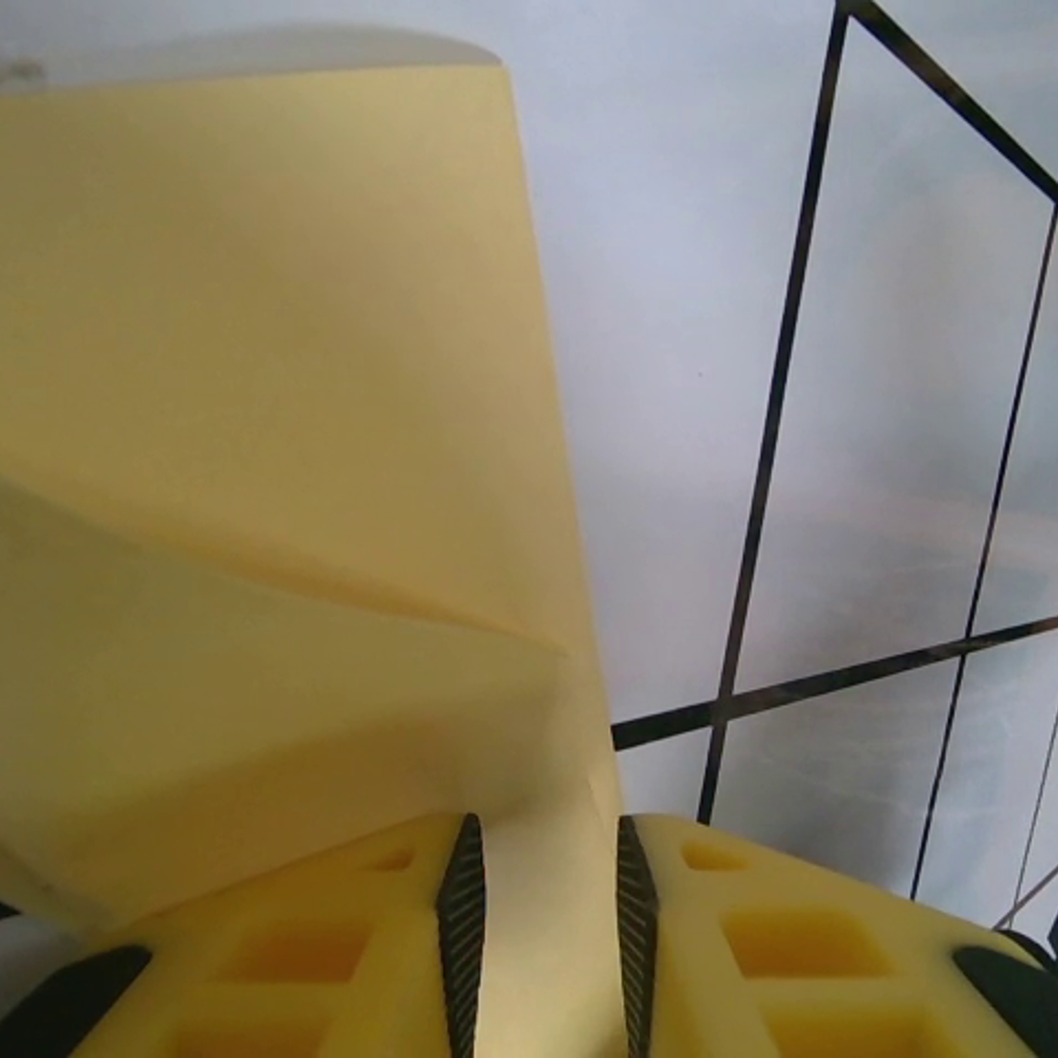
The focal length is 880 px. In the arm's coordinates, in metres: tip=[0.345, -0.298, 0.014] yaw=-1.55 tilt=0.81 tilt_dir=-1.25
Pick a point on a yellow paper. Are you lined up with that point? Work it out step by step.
Yellow paper: pixel (210, 583)
Going straight down, the gripper lands at: (514, 831)
Error right in the image ≈ -0.031 m
Error up in the image ≈ 0.036 m
Image right, in the arm's axes = (cos(yaw), sin(yaw)) = (cos(-1.55), sin(-1.55)) = (0.021, -1.000)
Image up, in the arm's axes = (-sin(yaw), cos(yaw)) = (1.000, 0.021)
Move = error right × image right + error up × image up = -0.031 × (0.021, -1.000) + 0.036 × (1.000, 0.021) = (0.035, 0.032) m
New position = tip + move = (0.345, -0.298) + (0.035, 0.032) = (0.380, -0.266) m
Length of the move = √(0.035² + 0.032²) = 0.047 m
Lined up (within 0.02 m)? 0.047 ≥ 0.02, so no
